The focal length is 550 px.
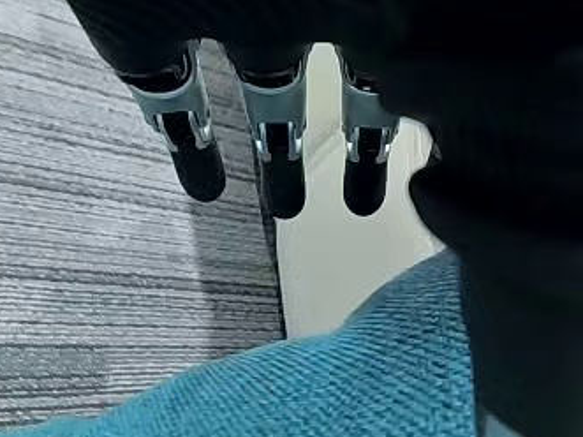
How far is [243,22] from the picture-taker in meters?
0.081

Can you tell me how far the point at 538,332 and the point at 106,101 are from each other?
0.528 meters

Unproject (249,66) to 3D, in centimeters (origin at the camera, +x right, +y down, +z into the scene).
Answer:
(-1.0, -3.5, 14.0)

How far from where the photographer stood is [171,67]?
0.128 m

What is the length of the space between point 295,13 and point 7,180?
42.3 cm

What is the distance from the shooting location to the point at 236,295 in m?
0.498

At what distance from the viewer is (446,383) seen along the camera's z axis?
93 mm

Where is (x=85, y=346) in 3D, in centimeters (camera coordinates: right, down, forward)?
(-15.2, 9.4, 40.4)

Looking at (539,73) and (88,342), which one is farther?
(88,342)

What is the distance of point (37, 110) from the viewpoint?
1.601 feet

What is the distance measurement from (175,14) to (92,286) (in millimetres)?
383

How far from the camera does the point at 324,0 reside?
2.78 inches

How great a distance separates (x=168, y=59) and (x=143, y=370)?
353mm

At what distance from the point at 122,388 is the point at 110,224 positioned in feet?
0.455

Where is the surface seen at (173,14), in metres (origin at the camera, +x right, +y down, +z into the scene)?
(-0.016, -0.027, 0.084)

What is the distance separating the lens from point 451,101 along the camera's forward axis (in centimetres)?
5.5

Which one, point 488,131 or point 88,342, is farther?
point 88,342

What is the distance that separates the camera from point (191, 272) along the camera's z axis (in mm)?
485

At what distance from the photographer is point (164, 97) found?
14.6 cm
